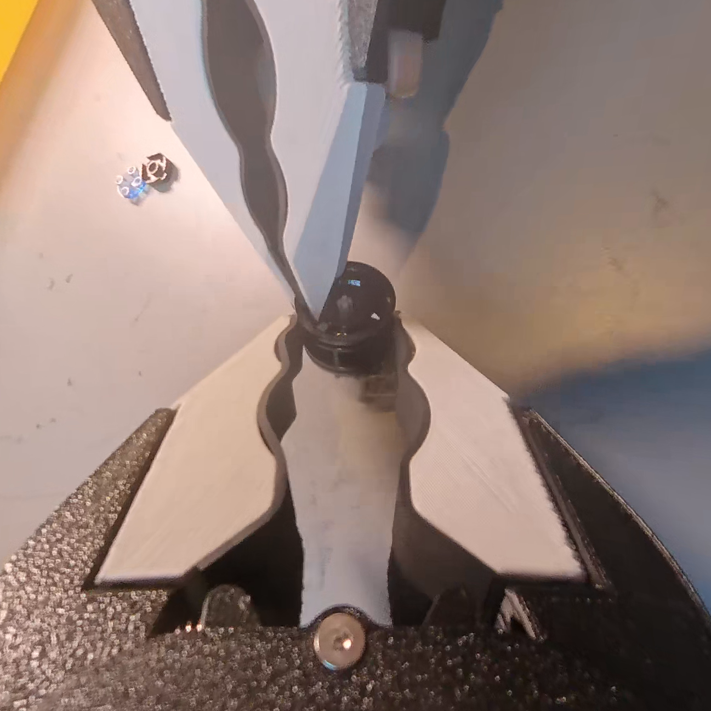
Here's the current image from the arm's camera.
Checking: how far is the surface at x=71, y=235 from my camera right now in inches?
9.1 inches

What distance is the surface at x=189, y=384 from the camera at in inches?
7.4 inches

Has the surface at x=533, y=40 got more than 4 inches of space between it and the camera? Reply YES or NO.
YES

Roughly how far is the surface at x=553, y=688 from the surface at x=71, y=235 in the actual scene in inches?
10.6 inches

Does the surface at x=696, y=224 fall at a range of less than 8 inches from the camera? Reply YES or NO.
YES

